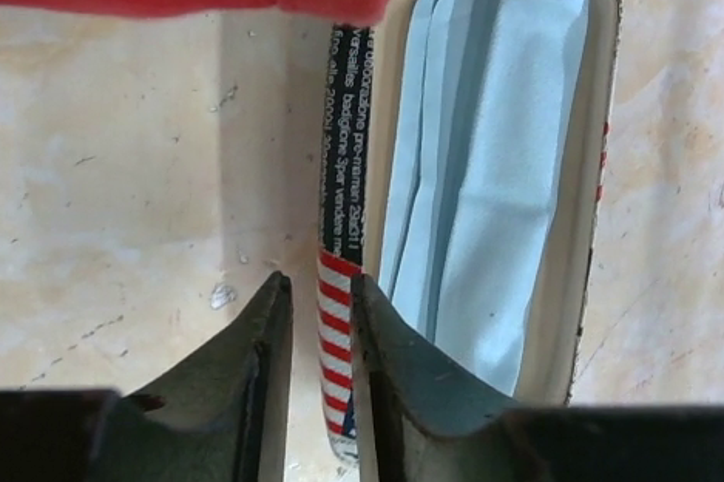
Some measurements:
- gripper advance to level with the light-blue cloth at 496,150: 5.2 centimeters
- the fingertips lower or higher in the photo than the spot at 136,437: Higher
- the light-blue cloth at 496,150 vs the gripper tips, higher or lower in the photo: Higher
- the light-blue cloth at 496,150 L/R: Right
